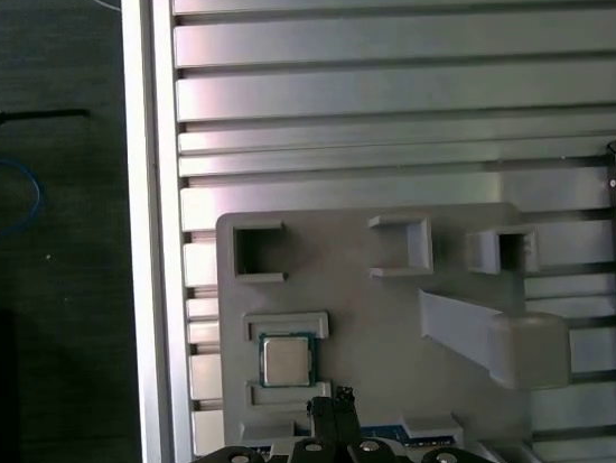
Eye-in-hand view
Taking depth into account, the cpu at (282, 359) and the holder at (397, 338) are eight centimetres apart.
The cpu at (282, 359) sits thirty centimetres from the camera.
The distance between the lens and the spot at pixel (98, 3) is one hundred twenty-one centimetres.
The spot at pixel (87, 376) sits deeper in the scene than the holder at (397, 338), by eighty-three centimetres.
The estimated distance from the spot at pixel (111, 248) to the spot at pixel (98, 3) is sixty-seven centimetres.
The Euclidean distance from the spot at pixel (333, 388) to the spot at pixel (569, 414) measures eighteen centimetres.
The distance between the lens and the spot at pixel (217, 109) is thirty-three centimetres.
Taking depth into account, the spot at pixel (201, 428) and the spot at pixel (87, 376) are one hundred centimetres apart.
